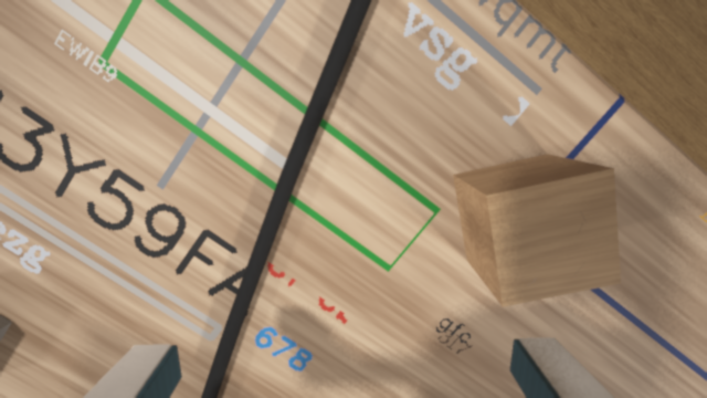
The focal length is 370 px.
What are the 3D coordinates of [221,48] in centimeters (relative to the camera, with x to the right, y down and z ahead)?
(-4.7, -5.3, 12.9)

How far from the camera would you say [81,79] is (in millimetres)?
131

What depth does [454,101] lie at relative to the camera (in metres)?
0.133

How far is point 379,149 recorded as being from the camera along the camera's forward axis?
5.41 inches

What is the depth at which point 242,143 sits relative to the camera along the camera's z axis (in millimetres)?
137

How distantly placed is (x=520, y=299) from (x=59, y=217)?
0.171 metres

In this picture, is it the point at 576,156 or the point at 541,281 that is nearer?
the point at 541,281

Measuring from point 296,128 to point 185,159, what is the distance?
0.044m

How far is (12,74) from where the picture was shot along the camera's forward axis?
13.1cm

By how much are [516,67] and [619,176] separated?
5.9 cm

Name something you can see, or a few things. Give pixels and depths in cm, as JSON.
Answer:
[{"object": "block", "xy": [540, 227], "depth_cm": 10.7}]

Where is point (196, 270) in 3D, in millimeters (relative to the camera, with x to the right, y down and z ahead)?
(-64, 29, 148)

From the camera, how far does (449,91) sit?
13.3cm

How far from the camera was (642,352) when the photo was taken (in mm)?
158

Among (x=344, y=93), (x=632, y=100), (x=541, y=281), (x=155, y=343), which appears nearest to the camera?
(x=541, y=281)

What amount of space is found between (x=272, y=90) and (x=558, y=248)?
0.354 ft

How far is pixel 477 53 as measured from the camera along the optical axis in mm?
130

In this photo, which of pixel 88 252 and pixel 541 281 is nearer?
pixel 541 281
